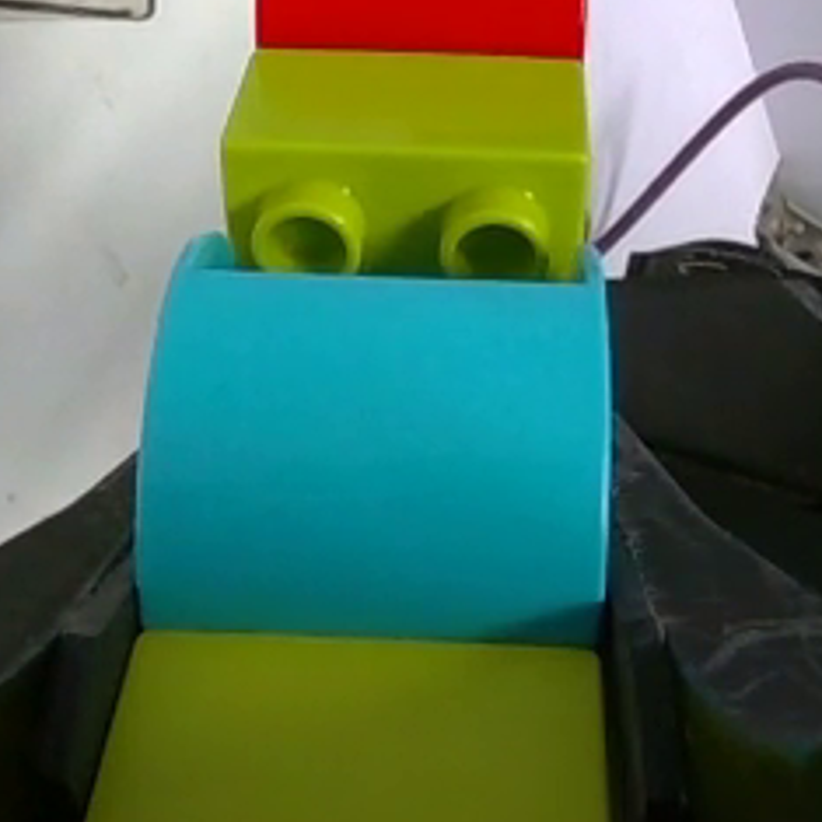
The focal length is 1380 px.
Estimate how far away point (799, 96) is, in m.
0.756
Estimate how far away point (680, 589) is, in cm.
9.1
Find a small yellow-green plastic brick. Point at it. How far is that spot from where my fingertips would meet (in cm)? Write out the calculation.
Where the fingertips would meet: pixel (403, 433), depth ≈ 14.9 cm
Small yellow-green plastic brick: pixel (376, 162), depth ≈ 11.6 cm
Ahead = object depth − fingertip depth = 11.6 − 14.9 = -3.3 cm
Right of the fingertips ≈ -0.1 cm
Down from the fingertips ≈ -2.7 cm
Distance = √(ahead² + right² + down²) = √((-3.3)² + (-0.1)² + (-2.7)²) = 4.3 cm
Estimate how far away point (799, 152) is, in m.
0.791
